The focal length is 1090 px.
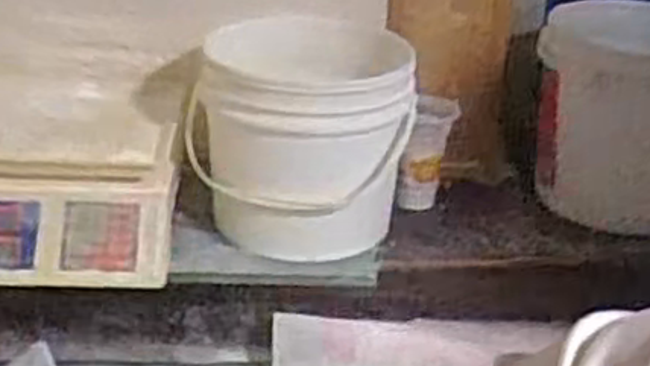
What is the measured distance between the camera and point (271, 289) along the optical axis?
1263 mm

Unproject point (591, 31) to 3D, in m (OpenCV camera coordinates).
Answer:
(0.343, -0.196, 1.409)

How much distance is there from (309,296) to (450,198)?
0.212 m

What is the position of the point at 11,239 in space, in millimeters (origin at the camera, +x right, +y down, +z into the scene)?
(-325, 58, 1131)

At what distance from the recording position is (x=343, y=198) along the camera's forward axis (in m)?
1.188

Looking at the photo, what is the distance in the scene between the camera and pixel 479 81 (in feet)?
4.433

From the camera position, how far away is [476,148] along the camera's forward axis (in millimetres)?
1345

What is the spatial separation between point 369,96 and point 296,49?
8.19 inches

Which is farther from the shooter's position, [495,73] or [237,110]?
[495,73]

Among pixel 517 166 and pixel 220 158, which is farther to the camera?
pixel 517 166

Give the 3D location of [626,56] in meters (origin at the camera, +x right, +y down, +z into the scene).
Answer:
(0.383, -0.160, 1.391)

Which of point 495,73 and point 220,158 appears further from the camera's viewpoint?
point 495,73

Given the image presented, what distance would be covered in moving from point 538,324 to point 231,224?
40.0 cm

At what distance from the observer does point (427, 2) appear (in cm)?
132.9

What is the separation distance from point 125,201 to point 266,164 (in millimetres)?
156

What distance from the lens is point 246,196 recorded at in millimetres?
1195

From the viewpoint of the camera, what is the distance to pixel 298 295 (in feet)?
4.164

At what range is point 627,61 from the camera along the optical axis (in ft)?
4.553

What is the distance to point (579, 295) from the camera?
53.00 inches

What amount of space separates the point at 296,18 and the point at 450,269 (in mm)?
353

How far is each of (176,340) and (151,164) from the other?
0.759 ft
